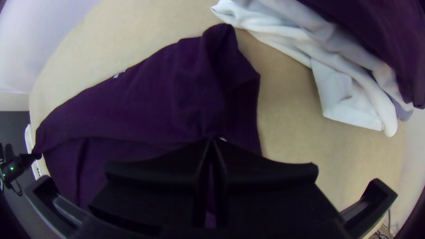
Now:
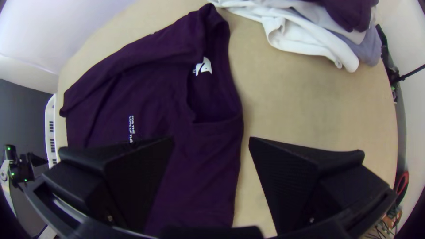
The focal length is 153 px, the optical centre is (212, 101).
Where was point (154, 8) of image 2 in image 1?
[117, 18]
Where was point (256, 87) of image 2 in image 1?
hidden
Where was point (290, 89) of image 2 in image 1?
[330, 168]
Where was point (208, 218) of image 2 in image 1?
out of view
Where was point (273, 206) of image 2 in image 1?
on the gripper
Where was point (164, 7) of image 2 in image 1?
[131, 17]
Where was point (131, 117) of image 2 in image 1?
hidden
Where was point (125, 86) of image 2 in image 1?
[100, 156]
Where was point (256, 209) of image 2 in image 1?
out of view
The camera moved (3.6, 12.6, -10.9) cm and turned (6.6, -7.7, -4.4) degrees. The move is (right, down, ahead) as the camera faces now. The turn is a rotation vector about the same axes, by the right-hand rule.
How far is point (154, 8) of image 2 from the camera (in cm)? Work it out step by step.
Match in image 1: (117, 18)
Lens distortion: too large to triangulate
Depth ≈ 32.6 cm
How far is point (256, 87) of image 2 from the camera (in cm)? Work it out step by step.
Match in image 1: hidden, so can't triangulate
Depth ≈ 22.5 cm
